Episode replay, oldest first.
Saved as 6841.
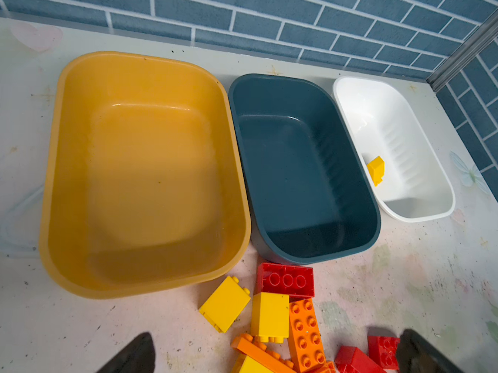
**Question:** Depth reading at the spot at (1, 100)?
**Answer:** 30.9 centimetres

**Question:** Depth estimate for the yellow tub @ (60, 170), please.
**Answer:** 23.4 centimetres

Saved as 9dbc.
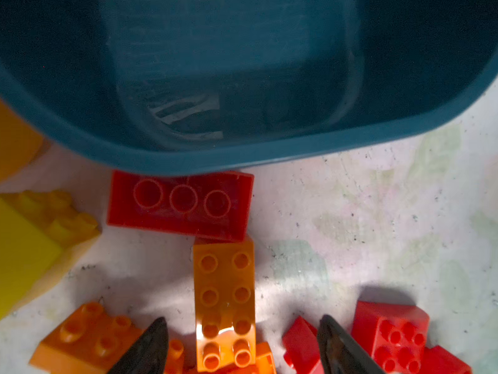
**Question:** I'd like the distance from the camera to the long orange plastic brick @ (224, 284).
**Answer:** 10.3 centimetres

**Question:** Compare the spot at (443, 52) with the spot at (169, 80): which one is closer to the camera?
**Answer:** The spot at (443, 52)

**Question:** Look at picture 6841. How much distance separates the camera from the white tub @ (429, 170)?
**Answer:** 38.0 centimetres

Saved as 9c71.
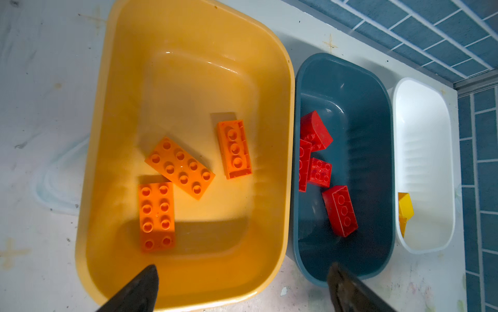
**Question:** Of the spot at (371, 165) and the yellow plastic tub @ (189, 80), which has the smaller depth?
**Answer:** The yellow plastic tub @ (189, 80)

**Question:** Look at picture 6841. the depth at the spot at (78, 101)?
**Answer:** 29.3 centimetres

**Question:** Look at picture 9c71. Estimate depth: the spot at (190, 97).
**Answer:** 20.7 centimetres

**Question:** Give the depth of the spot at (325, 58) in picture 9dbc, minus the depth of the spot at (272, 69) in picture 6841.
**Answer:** -33.5 centimetres

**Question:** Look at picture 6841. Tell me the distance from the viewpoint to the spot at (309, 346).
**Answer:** 25.8 centimetres

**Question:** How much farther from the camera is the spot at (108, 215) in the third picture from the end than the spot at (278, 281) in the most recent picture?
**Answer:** 3.7 centimetres

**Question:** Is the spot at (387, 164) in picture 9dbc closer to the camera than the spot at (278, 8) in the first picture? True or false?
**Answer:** True

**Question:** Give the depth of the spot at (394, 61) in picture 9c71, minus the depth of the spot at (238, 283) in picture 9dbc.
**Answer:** 27.3 centimetres

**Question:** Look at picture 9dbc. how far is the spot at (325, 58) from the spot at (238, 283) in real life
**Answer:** 12.6 centimetres

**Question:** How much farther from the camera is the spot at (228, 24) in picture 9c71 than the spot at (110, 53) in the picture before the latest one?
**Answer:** 6.7 centimetres

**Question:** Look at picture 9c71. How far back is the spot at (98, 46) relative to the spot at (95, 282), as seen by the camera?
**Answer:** 6.4 centimetres

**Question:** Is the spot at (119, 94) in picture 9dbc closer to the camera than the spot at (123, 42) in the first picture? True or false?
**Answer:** True

